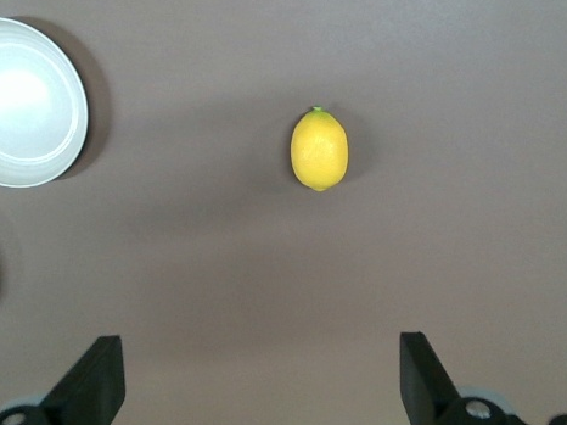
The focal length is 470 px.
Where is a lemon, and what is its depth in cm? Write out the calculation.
Location: (319, 141)
Edge pixels: (319, 107), (319, 190)
Span in the image = 190 − 107 = 83 px
Actual span ≈ 8.9 cm
Depth = focal length × actual span ÷ span in the image = 470 × 8.9 ÷ 83 = 50.4 cm
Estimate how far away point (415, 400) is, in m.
0.13
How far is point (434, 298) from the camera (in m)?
0.59
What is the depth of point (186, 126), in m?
0.56
